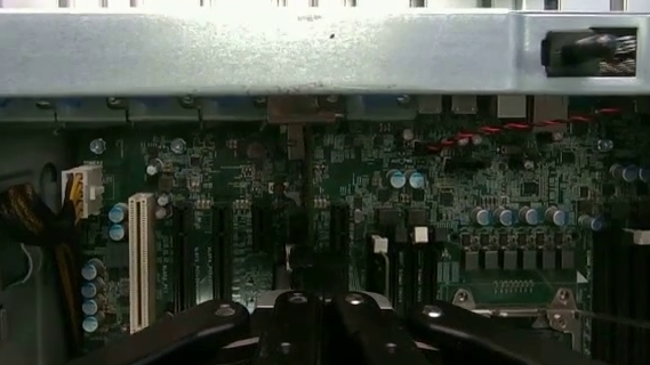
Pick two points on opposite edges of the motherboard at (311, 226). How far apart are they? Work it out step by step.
True size ≈ 28.1 cm
Opposite edges: (81, 226), (608, 226)
Size in the image = 608 - 81 = 527 px
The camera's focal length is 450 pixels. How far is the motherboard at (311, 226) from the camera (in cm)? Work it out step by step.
Distance = focal length × true size / size in the image = 450 × 28.1 / 527 = 24.0 cm
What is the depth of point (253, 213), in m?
0.234
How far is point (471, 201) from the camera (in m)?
0.240
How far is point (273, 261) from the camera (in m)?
0.237
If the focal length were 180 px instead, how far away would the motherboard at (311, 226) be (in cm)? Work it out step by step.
Distance = focal length × true size / size in the image = 180 × 28.1 / 527 = 9.6 cm
